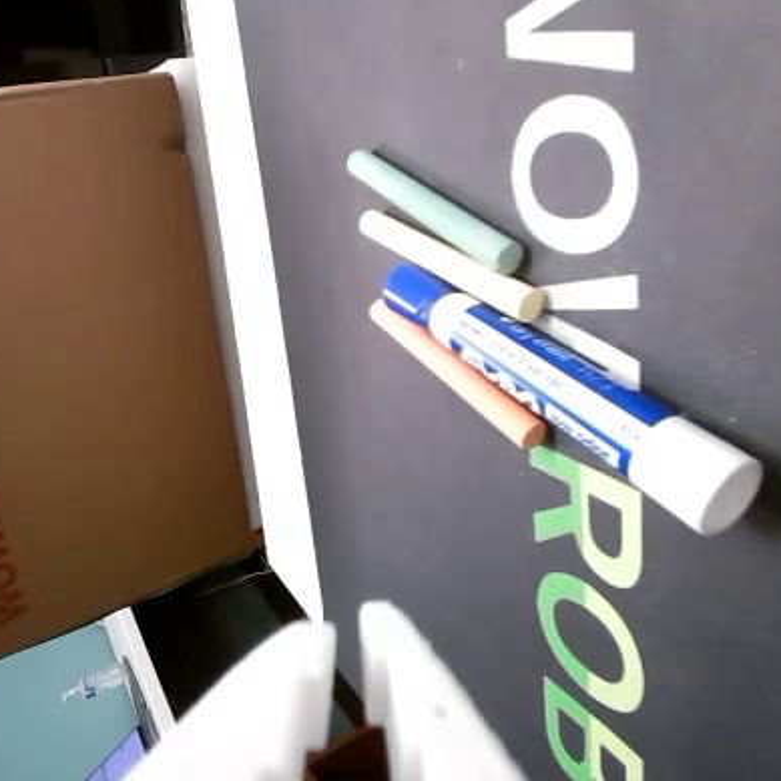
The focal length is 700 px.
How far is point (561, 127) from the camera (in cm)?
17.0
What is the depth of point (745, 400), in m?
0.144
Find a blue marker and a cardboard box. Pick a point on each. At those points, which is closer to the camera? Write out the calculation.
Blue marker: at (699, 478), depth ~ 13.7 cm
Cardboard box: at (17, 223), depth ~ 45.0 cm
Compare the depths: 13.7 < 45.0
Answer: blue marker
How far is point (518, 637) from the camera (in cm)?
23.5
